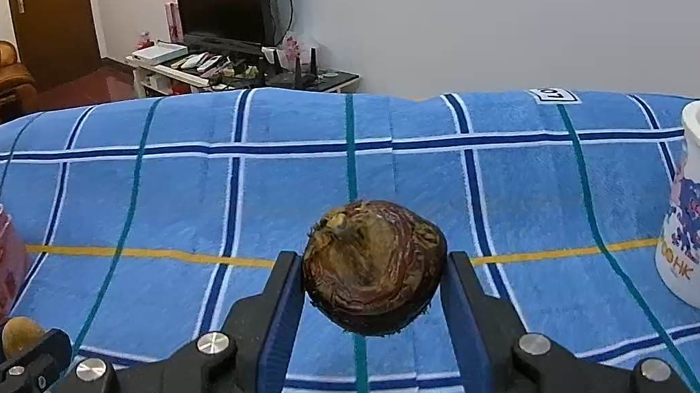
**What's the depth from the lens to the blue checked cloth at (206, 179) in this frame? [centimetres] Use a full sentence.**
The blue checked cloth at (206, 179) appears at a camera distance of 27.5 cm.

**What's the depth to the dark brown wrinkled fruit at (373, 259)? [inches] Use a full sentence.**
From the viewpoint of this photo, the dark brown wrinkled fruit at (373, 259) is 4.3 in away.

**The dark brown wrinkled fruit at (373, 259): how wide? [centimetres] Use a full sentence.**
The real-world width of the dark brown wrinkled fruit at (373, 259) is close to 3.8 cm.

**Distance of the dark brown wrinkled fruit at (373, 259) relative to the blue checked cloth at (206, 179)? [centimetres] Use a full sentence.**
The distance of the blue checked cloth at (206, 179) from the dark brown wrinkled fruit at (373, 259) is about 20.2 cm.

